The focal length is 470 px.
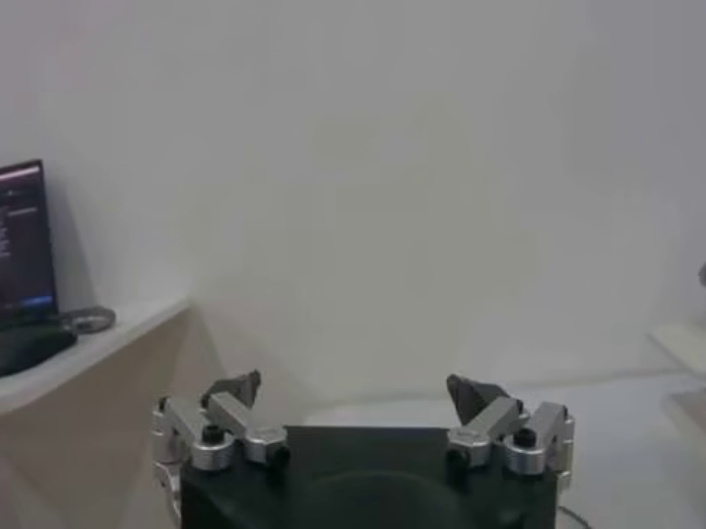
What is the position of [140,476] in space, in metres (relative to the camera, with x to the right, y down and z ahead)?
(-0.391, 0.389, 0.847)

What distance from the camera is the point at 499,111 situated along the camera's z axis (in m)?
0.64

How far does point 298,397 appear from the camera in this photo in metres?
0.76

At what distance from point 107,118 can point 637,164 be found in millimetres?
777

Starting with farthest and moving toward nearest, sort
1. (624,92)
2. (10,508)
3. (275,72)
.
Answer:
(10,508), (275,72), (624,92)

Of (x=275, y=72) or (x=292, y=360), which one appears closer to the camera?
(x=275, y=72)

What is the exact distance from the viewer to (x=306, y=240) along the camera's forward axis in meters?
0.71

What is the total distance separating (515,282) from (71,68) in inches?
29.86

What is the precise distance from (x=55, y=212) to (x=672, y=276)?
0.94 m

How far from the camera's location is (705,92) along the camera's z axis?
0.60 m

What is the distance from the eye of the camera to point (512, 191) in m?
0.65

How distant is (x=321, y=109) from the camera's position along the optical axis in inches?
26.71

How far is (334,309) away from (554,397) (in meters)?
0.33

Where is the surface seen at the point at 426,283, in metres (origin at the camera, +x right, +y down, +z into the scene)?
(0.106, 0.029, 0.694)

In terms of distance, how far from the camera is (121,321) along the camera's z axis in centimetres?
65.8

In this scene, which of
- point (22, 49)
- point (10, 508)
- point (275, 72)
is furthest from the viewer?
point (10, 508)

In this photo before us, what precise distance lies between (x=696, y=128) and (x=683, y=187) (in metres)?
0.07

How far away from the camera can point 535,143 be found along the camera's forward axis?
64.0 cm

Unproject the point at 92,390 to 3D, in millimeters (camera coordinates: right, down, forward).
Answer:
(-467, 225, 826)

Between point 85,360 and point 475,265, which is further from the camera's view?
point 475,265

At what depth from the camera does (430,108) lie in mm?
654

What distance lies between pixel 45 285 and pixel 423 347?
1.973ft

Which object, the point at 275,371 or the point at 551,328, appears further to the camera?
the point at 275,371
